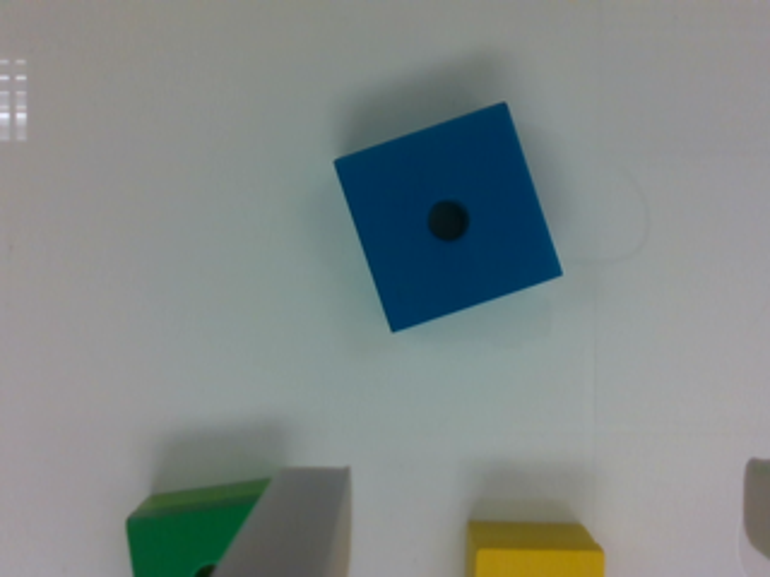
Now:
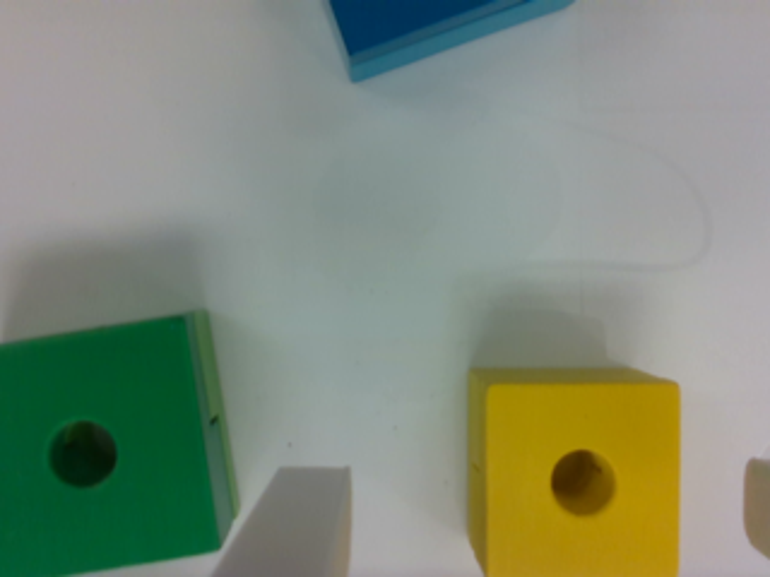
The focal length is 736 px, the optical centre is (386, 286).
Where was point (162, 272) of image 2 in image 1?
[260, 450]
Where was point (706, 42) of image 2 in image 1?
[637, 302]
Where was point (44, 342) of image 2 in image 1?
[191, 513]
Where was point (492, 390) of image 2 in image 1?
[480, 552]
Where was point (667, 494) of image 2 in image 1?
out of view
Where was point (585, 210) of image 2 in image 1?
[551, 415]
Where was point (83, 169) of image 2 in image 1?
[210, 380]
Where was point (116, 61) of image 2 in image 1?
[234, 308]
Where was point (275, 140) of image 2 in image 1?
[339, 362]
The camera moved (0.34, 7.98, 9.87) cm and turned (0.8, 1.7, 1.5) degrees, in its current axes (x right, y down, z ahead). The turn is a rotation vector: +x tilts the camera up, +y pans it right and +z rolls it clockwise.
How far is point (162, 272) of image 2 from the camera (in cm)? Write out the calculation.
Same point in image 1: (260, 450)
Lens distortion: small
With the camera's turn undone = (260, 450) rotated by (-0.8, -1.7, -1.5) degrees = (241, 465)
Parallax in y = 465 - 272 = 193 px
Pixels from centre = 465 - 286 = 179 px
Depth = (focal length * move down - pixels from centre * move ahead) / parallax = (736 * 7.98 - 179 * 9.87) / 193 = (5873.28 - 1766.73) / 193 = 4106.55 / 193 = 21.3 cm
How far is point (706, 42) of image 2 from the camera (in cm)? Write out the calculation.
Same point in image 1: (637, 302)
Lens distortion: small
With the camera's turn undone = (637, 302) rotated by (-0.8, -1.7, -1.5) degrees = (613, 306)
Parallax in y = 306 - 42 = 264 px
Pixels from centre = 306 - 286 = 20 px
Depth = (focal length * move down - pixels from centre * move ahead) / parallax = (736 * 7.98 - 20 * 9.87) / 264 = (5873.28 - 197.4) / 264 = 5675.88 / 264 = 21.5 cm
